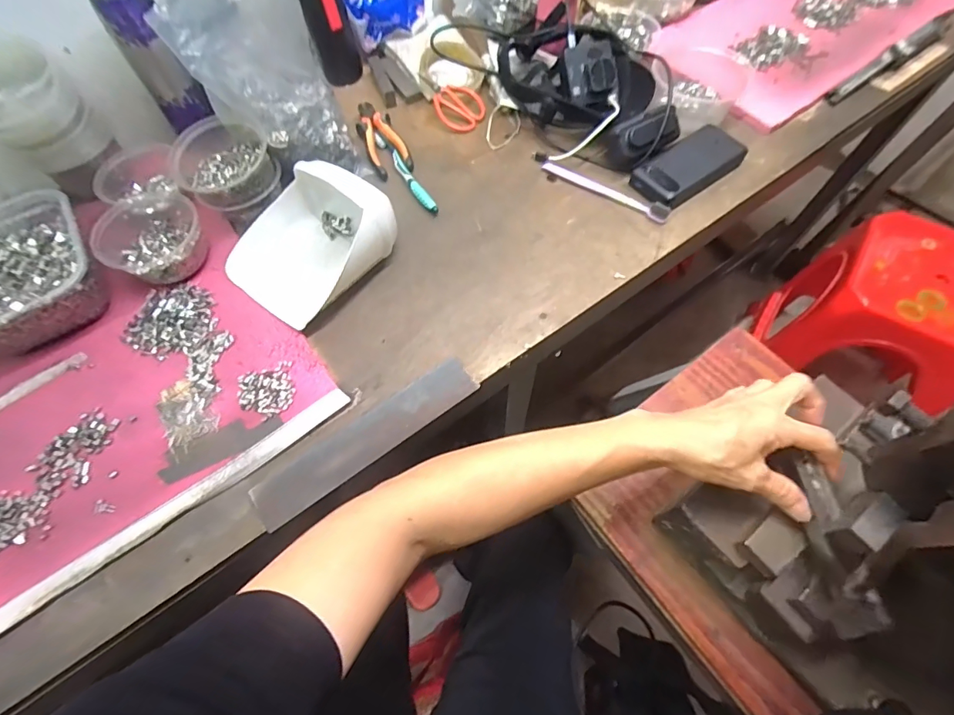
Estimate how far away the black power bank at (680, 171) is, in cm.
60.8
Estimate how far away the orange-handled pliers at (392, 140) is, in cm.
65.1
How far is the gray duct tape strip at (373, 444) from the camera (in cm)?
47.0
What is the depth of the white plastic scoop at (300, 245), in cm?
52.3
